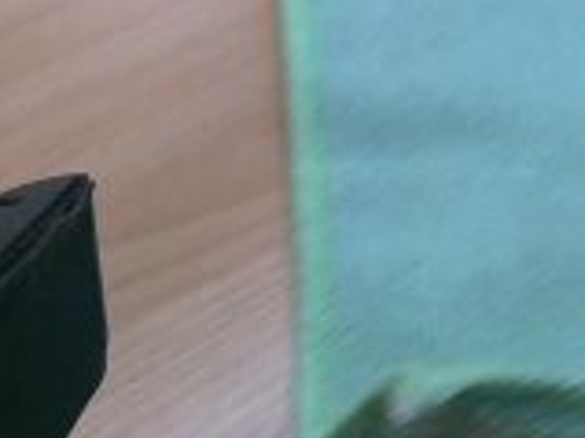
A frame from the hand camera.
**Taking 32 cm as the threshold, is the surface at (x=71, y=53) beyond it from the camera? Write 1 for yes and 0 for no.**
0

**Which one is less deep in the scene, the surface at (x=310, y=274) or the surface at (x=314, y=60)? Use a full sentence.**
Between the surface at (x=310, y=274) and the surface at (x=314, y=60), the one closer to the camera is the surface at (x=310, y=274).

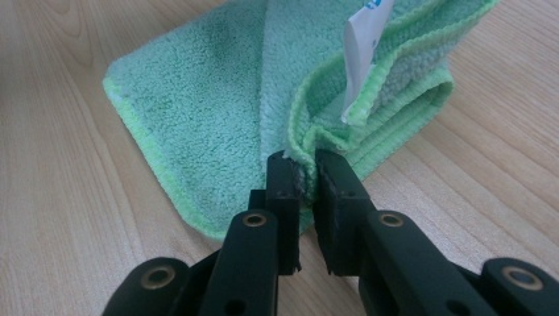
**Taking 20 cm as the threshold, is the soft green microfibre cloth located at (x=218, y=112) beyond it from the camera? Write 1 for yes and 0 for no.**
0

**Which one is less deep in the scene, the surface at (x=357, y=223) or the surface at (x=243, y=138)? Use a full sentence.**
Between the surface at (x=357, y=223) and the surface at (x=243, y=138), the one closer to the camera is the surface at (x=357, y=223).

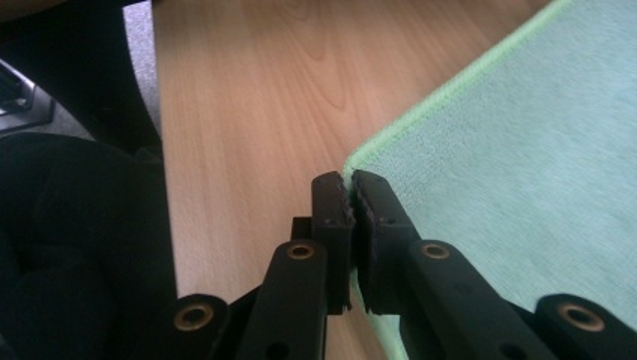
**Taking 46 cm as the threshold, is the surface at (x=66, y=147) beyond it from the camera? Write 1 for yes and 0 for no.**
0

